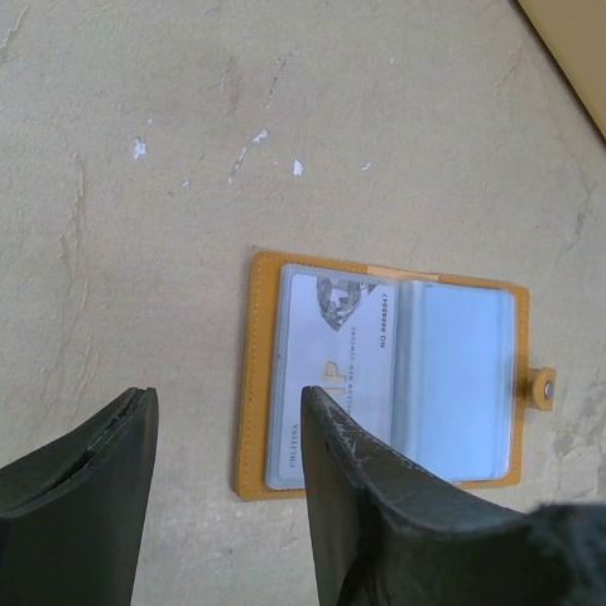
Is the pale VIP card at (335, 352) leftward or rightward of the gripper?
right
From this vantage point, how far off is the pale VIP card at (335, 352)?
24 centimetres
